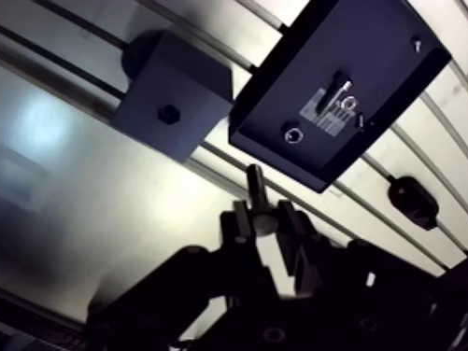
Does the blue-grey square block stretch wider than 100 mm? -> nope
Which object has the greater depth, the small silvery pin or the blue-grey square block? Tell me briefly. -> Farther: the small silvery pin
What distance is the shallow black rectangular tray from the camera at? Tell me briefly. -> Depth: 289 mm.
